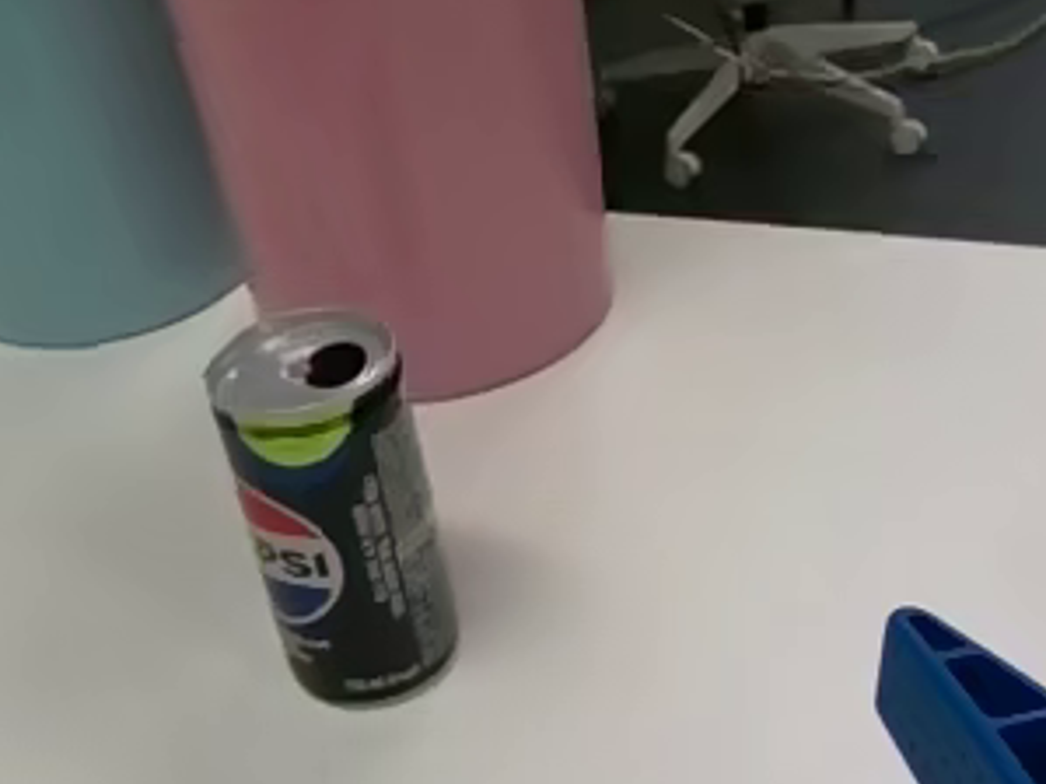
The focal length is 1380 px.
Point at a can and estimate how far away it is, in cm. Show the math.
Position in the image: (334, 509)
Edge pixels: (287, 311), (384, 702)
Span in the image = sqrt((384 - 287)^2 + (702 - 311)^2) = 403 px
Real span ≈ 11.3 cm
Depth = focal length * real span / span in the image = 1380 * 11.3 / 403 = 38.7 cm
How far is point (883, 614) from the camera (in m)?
0.39
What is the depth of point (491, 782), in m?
0.36
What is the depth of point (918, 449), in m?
0.45
